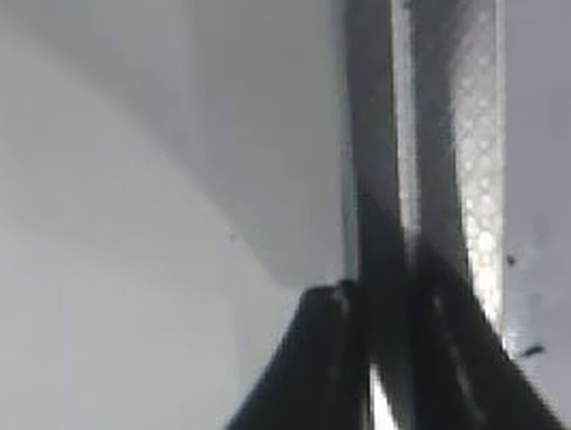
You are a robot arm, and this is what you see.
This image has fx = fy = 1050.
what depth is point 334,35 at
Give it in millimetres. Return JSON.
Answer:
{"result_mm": 124}
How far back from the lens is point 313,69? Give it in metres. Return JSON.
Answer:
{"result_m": 0.13}
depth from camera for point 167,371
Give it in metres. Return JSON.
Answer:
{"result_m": 0.15}
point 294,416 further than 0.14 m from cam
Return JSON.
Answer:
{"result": false}
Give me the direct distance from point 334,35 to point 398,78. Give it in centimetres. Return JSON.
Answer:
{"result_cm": 1}
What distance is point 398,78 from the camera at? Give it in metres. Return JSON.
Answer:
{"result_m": 0.12}
